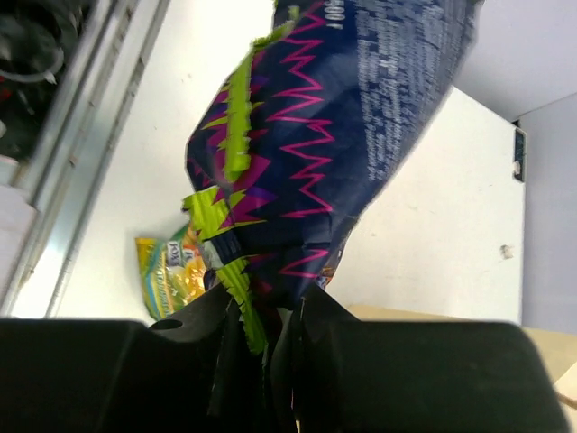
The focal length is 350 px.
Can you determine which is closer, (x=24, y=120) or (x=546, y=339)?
(x=546, y=339)

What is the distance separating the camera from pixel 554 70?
0.614 m

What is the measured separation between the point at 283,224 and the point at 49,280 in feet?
1.072

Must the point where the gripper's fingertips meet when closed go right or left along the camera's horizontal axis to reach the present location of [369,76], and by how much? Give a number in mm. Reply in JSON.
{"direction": "right", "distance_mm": 27}

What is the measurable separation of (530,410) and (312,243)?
5.9cm

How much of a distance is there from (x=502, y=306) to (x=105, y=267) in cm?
62.5

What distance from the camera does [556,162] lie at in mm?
659

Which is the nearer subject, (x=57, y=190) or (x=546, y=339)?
(x=546, y=339)

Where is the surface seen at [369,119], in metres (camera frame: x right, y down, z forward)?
(0.020, -0.026, 0.089)

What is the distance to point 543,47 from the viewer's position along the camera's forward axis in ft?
1.880

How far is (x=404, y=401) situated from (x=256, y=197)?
6.4 cm

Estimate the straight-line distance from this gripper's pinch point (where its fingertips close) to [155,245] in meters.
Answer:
0.227

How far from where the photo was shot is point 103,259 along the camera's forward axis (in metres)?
0.343

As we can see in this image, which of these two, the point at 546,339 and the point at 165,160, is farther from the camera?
the point at 165,160

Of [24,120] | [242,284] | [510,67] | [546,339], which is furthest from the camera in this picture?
[510,67]

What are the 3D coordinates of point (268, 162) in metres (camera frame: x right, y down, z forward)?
(-0.005, -0.015, 0.088)

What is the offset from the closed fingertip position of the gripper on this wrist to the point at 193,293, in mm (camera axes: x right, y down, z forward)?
(-85, 52, 190)

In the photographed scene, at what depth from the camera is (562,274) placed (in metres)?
0.604

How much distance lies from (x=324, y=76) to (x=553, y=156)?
0.769 meters

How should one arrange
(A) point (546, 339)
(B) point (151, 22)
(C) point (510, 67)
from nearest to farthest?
(A) point (546, 339)
(B) point (151, 22)
(C) point (510, 67)

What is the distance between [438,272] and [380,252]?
0.399 feet

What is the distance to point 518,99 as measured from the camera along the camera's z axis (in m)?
0.698

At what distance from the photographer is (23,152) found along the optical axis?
324 mm

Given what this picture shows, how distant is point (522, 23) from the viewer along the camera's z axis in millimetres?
540

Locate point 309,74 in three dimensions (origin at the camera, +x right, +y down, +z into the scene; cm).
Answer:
(0.5, -3.7, 8.9)

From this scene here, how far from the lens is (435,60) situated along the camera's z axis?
95mm

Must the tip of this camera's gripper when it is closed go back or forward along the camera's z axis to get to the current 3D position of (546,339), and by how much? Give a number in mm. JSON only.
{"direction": "forward", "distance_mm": 83}
